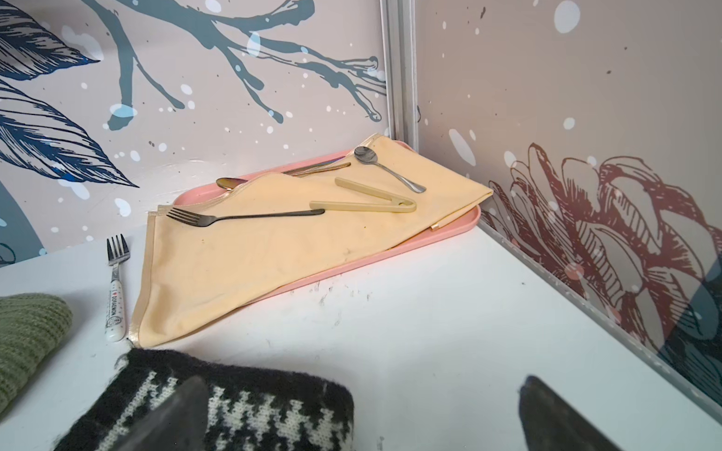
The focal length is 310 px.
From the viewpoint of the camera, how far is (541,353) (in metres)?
0.247

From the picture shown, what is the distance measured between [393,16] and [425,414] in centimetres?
48.7

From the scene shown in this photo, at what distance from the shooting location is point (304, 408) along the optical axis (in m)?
0.188

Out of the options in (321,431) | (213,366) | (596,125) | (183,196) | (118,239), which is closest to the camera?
(321,431)

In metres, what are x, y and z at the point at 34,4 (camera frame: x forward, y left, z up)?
(0.355, 0.385, 0.243)

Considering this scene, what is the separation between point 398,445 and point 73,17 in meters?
0.555

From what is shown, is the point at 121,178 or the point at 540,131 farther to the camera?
the point at 121,178

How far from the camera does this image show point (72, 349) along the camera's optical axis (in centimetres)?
29.8

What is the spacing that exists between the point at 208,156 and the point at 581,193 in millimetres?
503

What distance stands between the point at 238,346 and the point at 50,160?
395mm

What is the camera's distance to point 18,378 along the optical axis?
10.13 inches

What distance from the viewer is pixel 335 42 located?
1.644ft

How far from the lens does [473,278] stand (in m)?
0.313

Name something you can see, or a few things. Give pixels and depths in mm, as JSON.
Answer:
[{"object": "pink tray", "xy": [453, 232], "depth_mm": 360}, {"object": "scarf", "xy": [259, 421], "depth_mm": 186}]

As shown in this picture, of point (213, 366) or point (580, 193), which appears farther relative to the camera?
point (580, 193)

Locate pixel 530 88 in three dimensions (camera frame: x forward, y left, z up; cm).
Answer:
(31.6, -17.2, 13.0)

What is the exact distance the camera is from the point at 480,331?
0.267 metres

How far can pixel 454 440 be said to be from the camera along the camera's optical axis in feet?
0.683
